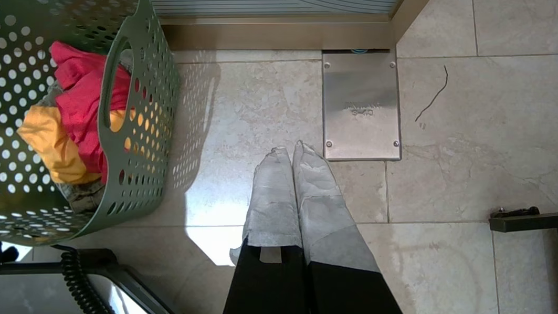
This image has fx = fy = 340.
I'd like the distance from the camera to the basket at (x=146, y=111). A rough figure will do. Roughly 49cm
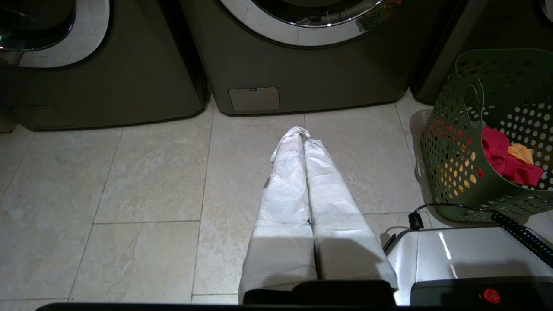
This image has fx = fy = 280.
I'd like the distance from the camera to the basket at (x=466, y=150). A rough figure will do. Roughly 63cm
